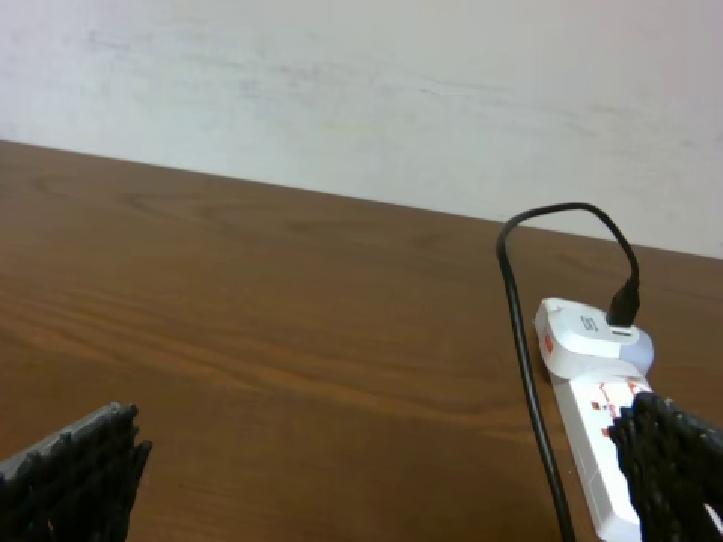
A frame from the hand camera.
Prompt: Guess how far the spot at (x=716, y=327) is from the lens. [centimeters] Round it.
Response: 45 cm

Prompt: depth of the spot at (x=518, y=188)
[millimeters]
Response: 597 mm

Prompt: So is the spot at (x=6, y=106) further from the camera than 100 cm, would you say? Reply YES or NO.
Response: NO

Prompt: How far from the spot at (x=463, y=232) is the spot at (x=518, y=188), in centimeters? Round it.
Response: 10 cm

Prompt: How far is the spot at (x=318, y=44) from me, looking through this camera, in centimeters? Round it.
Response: 54 cm

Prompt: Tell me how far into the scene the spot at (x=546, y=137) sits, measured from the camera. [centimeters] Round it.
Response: 56 cm

